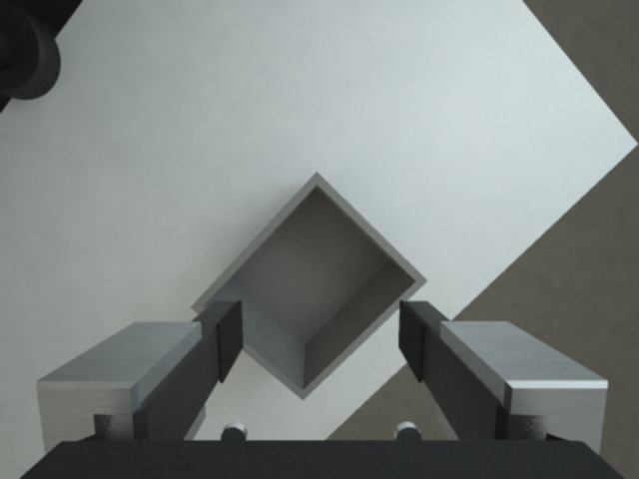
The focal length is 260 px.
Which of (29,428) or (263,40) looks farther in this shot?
(29,428)

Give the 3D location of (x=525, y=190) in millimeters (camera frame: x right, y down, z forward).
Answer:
(252, -60, 322)

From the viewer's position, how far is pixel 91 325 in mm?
336

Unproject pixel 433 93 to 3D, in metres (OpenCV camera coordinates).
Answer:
(0.131, -0.168, 0.302)

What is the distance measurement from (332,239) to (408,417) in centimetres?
128.2

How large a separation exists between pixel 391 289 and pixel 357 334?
57 mm

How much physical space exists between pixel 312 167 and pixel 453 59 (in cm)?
19.9

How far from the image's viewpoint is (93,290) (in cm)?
32.9

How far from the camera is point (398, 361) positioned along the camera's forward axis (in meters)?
0.354

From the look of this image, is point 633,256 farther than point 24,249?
Yes

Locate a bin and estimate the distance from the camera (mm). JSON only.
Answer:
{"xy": [314, 286], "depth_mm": 332}

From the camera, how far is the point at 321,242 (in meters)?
0.323

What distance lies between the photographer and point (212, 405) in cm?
35.8

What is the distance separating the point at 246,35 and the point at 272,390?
435 millimetres

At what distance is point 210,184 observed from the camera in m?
0.312

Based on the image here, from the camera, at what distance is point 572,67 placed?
0.301 meters

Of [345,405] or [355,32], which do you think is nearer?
[355,32]

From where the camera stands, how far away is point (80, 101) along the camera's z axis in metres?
0.295
